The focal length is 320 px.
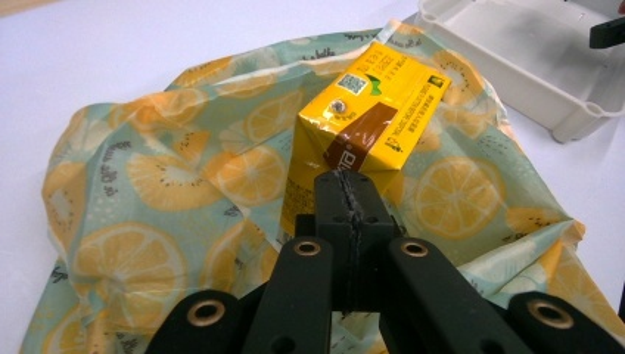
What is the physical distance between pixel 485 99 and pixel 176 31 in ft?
0.893

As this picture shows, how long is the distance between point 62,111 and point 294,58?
170 mm

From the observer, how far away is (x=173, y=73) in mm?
264

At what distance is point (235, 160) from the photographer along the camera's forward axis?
222 mm

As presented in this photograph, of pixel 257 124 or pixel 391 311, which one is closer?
pixel 391 311

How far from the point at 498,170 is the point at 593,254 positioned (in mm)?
133

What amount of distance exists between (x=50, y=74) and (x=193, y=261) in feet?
0.724

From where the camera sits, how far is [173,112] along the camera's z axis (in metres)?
0.164

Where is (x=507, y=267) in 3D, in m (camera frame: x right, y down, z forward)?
(0.079, 0.036, 0.128)

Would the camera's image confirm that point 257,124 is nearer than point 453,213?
No

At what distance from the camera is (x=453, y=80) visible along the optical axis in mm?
246

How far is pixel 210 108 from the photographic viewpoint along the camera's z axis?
0.568 feet

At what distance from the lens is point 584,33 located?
1.373 feet

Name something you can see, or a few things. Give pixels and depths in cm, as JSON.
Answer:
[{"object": "white tray", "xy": [516, 52], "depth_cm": 36.7}, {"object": "lemon-print cloth bag", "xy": [162, 185], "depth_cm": 13.9}]

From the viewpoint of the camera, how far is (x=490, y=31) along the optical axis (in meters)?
0.383

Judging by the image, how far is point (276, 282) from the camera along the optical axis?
2.40 inches

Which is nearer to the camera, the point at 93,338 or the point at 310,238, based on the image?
the point at 310,238

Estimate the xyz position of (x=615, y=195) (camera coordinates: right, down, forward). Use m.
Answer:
(0.250, 0.015, 0.263)
